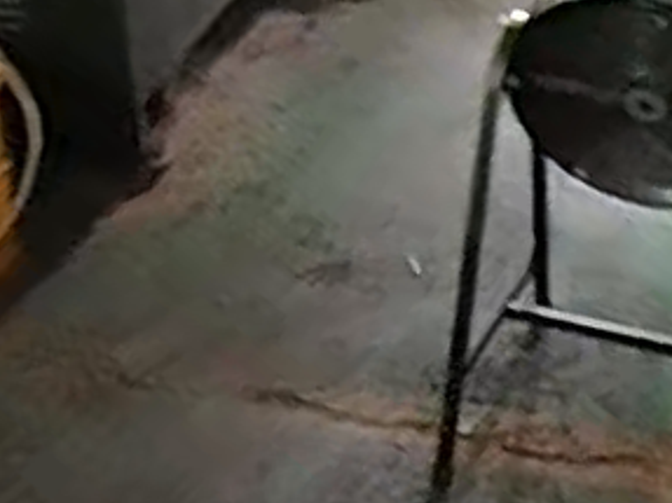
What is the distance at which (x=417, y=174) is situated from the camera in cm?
285.2

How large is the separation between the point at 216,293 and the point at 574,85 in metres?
0.855

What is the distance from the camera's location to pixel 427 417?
2233 millimetres

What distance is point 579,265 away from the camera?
243.0cm

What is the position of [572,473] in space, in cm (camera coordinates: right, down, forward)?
(35.7, 33.7, 212.5)

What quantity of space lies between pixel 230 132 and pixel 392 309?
1.901 ft

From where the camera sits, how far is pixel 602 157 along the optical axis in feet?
5.978

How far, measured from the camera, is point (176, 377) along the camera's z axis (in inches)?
90.61

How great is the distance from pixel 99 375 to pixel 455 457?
22.58 inches

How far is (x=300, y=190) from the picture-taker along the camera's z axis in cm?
274.7

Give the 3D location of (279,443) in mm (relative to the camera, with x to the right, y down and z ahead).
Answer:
(-84, 293, 2196)

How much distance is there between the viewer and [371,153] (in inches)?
114.93

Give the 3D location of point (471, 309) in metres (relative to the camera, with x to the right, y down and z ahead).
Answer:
(0.196, 0.084, 2.047)

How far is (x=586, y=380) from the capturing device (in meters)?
2.235

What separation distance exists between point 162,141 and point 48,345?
27.31 inches

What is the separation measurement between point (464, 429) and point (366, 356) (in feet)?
0.834

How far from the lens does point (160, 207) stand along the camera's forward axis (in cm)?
267.3
